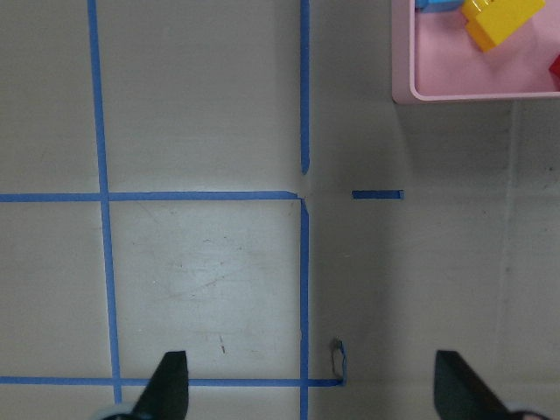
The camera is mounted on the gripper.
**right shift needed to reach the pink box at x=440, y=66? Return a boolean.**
True

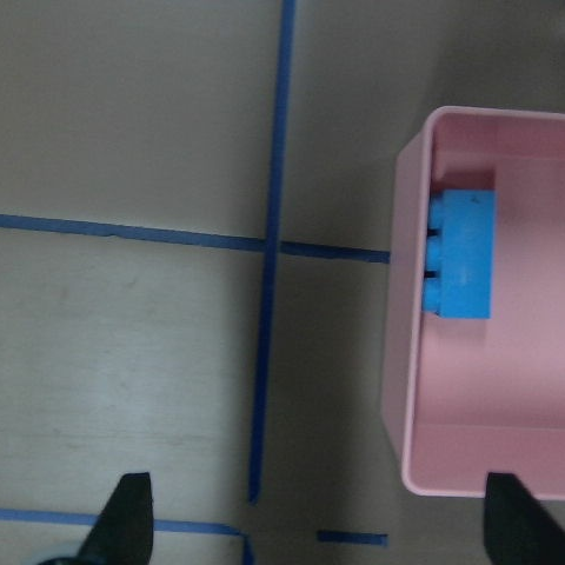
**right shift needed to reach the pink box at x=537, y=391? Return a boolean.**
True

